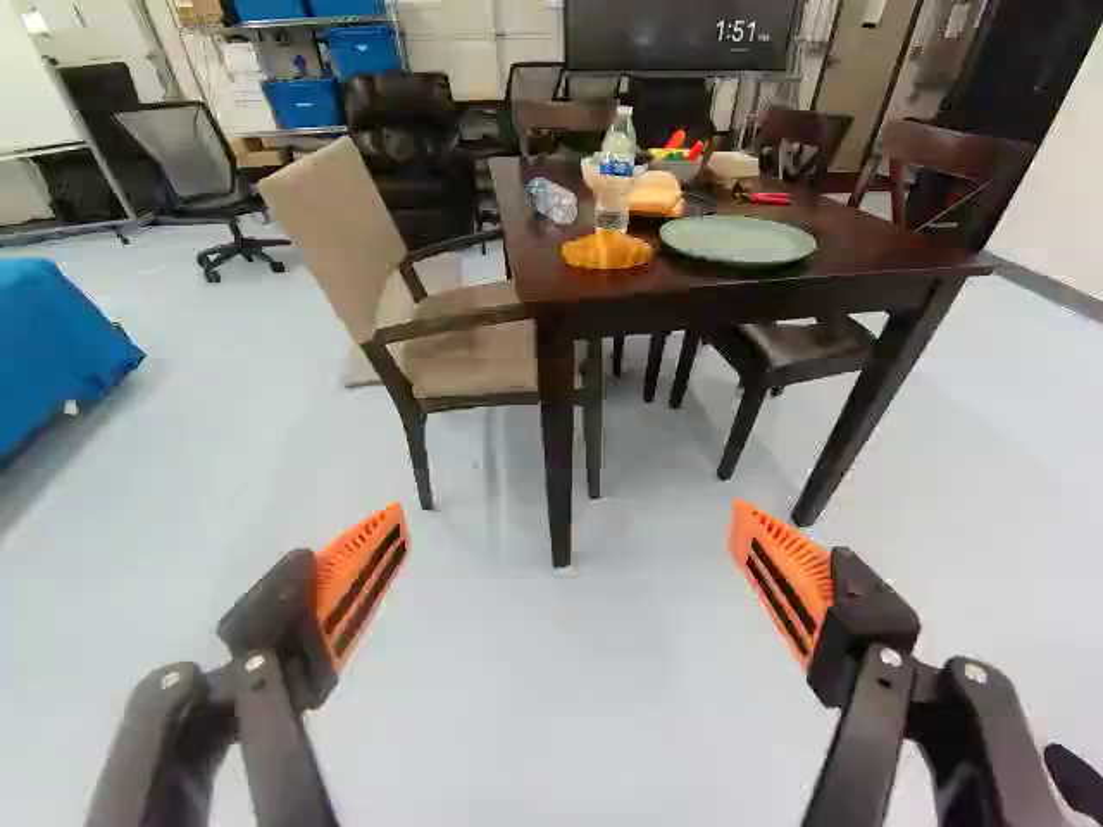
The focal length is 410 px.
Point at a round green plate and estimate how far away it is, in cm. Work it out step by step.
Pixel: (729, 240)
Endpoints: (660, 229), (812, 251)
Apparent size = sqrt((812 - 660)^2 + (251 - 229)^2) = 154 px
Physical size: about 25.2 cm
Distance from the camera = focal length * physical size / apparent size = 410 * 25.2 / 154 = 67.1 cm
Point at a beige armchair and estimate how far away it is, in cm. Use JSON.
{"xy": [461, 354], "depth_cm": 94.1}
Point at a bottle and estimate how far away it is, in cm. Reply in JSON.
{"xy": [548, 198], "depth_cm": 79.4}
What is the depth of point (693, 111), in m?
3.345
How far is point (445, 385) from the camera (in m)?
0.922
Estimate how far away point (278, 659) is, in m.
0.105
